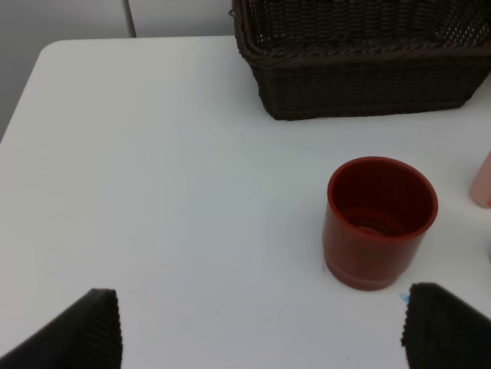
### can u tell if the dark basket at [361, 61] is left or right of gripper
right

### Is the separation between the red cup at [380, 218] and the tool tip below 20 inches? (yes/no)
Yes

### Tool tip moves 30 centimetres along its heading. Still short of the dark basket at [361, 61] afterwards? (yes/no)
Yes

